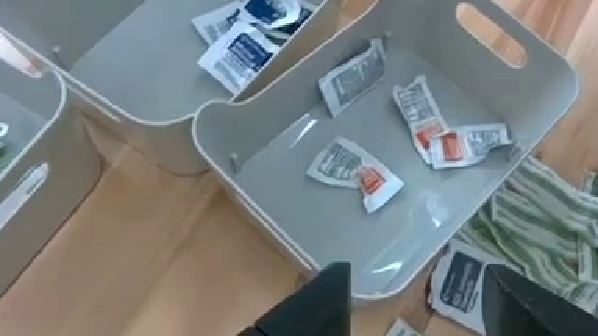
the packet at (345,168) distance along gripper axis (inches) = 9.0
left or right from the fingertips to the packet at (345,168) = left
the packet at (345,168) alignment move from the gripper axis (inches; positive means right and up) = (-1.1, -1.4)
